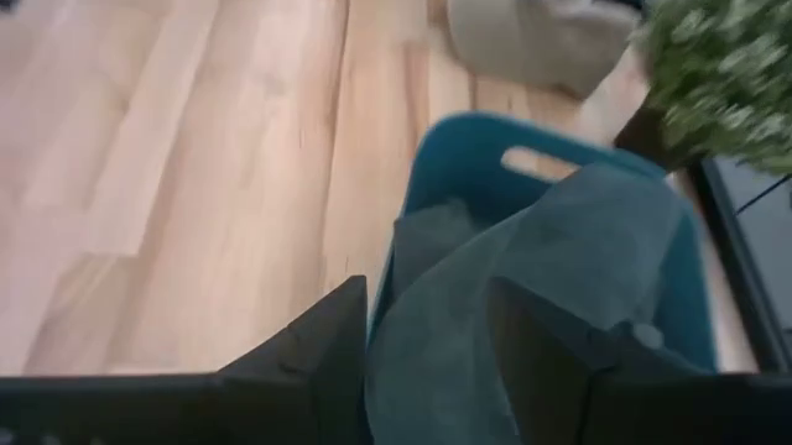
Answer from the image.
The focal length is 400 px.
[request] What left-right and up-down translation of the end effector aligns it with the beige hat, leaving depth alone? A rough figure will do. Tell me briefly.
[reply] Translate 147 mm to the right and 88 mm up.
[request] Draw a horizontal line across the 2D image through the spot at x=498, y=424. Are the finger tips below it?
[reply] No.
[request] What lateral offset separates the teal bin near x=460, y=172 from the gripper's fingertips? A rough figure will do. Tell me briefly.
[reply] I'd say 38 mm to the right.
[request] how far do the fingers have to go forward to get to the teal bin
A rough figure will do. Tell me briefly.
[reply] Around 198 mm to go.
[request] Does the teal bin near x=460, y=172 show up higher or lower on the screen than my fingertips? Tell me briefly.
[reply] The teal bin near x=460, y=172 is higher in the camera image.
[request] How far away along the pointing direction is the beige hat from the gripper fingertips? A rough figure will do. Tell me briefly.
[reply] 372 mm.
